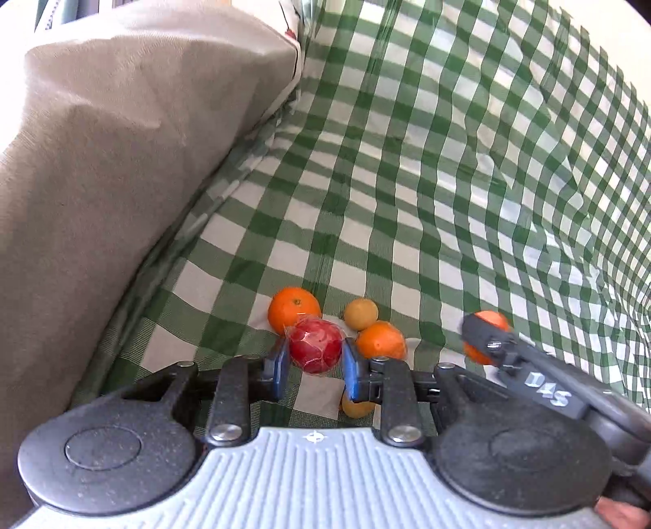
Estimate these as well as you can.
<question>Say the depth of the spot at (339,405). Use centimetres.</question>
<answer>20.1cm</answer>
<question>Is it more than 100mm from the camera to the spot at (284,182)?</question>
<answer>yep</answer>
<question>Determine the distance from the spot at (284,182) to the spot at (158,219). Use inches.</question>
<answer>6.7in</answer>
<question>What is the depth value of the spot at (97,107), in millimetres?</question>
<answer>97mm</answer>
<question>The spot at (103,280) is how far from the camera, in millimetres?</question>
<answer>134mm</answer>
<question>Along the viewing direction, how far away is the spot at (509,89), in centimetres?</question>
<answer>35.3cm</answer>
